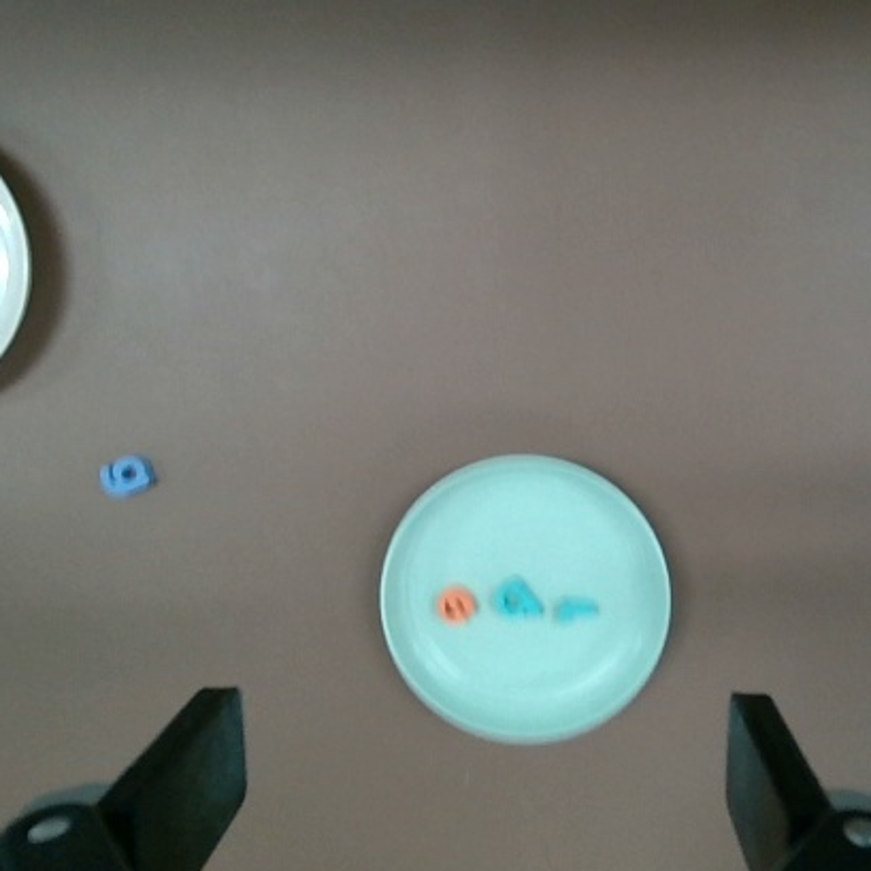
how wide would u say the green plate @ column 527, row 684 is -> Approximately 20.1 centimeters.
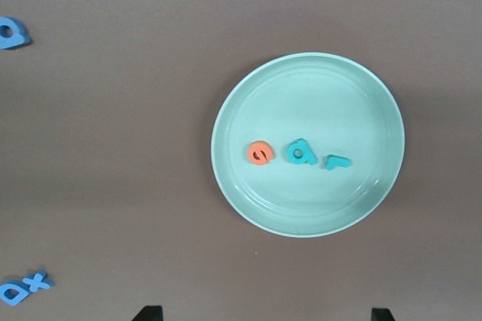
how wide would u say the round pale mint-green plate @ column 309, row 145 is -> Approximately 19.6 centimeters.
